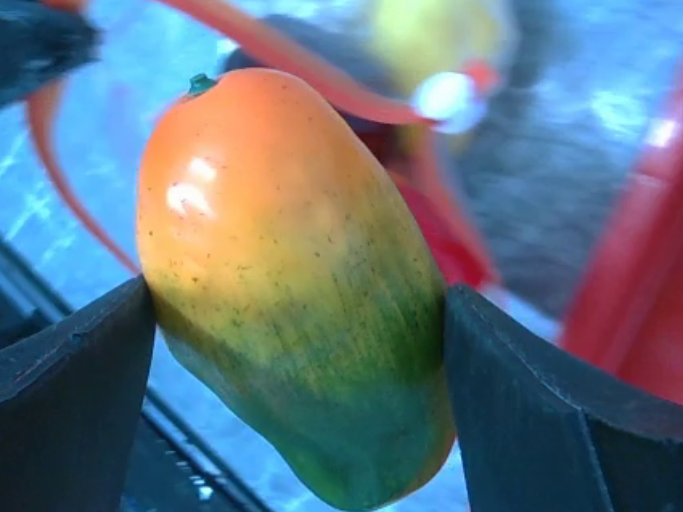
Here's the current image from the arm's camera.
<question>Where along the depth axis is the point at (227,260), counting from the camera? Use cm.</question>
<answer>Roughly 12.3 centimetres from the viewpoint.</answer>
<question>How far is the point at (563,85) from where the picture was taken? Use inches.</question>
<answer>Its depth is about 12.7 inches.</answer>
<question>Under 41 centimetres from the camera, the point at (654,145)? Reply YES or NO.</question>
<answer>YES</answer>
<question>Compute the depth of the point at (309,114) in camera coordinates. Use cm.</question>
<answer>12.9 centimetres.</answer>
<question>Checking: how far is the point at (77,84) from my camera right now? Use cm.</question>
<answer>Maybe 51.2 centimetres.</answer>
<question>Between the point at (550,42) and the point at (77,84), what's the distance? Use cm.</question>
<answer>That's roughly 38.1 centimetres.</answer>
